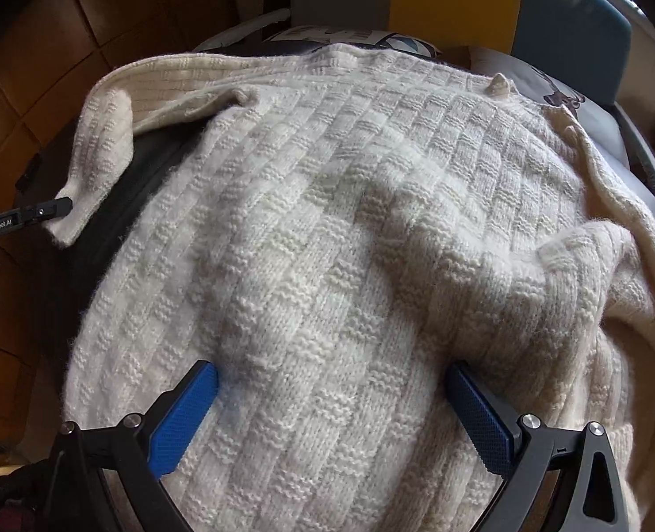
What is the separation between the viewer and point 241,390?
0.364ft

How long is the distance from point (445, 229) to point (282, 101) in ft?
0.602

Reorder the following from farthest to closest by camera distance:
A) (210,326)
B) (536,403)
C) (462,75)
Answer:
(462,75) → (210,326) → (536,403)

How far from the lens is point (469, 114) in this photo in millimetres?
189

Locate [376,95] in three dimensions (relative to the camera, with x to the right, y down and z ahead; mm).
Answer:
(43, -152, 205)

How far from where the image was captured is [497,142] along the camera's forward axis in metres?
0.174

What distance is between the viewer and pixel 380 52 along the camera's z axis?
24.3cm

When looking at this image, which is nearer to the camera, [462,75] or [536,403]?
[536,403]

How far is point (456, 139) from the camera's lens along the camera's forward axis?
0.572 ft

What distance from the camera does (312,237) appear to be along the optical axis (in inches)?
5.59

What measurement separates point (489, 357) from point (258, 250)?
0.124 metres

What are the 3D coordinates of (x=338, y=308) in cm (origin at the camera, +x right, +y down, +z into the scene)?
(0.5, 2.0, 12.6)

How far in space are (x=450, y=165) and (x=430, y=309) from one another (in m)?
0.106

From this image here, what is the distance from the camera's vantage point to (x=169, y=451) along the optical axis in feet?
0.203

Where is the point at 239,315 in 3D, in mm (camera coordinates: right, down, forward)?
(-41, 23, 121)

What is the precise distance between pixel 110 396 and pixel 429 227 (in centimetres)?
20.2

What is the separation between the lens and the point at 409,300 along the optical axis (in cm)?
12.3

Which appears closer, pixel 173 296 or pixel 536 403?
pixel 536 403

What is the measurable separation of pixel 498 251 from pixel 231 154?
0.596 feet

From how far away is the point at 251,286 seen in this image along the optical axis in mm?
129

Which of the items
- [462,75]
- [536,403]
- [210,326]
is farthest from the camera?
[462,75]

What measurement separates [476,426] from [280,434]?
8.0 centimetres
